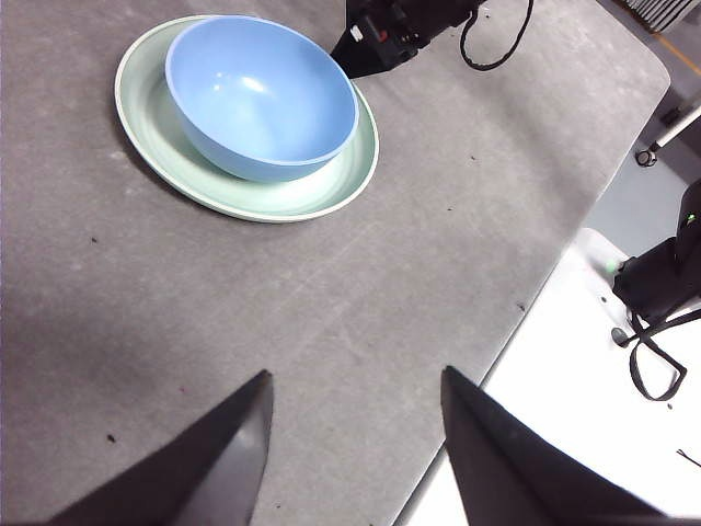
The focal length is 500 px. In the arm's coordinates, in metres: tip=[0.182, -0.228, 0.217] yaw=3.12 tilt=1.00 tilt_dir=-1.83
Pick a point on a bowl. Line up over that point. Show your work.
Bowl: pixel (260, 93)
Where the gripper would land: (243, 506)
Error right in the picture ≈ -0.029 m (measured in the arm's xy plane; from this camera angle, the point appears right of the landing spot)
Error up in the picture ≈ 0.311 m
Picture right, in the arm's axes = (cos(yaw), sin(yaw)) = (cos(3.12), sin(3.12)) = (-1.000, 0.022)
Picture up, in the arm's axes = (-sin(yaw), cos(yaw)) = (-0.022, -1.000)
Move = error right * picture right + error up * picture up = -0.029 * (-1.000, 0.022) + 0.311 * (-0.022, -1.000) = (0.022, -0.312) m
Target = tip + move = (0.182, -0.228) + (0.022, -0.312) = (0.204, -0.540) m
Distance to move = sqrt(0.022^2 + (-0.312)^2) = 0.313 m
Already lined up (within 0.02 m)? 0.313 >= 0.02, so no
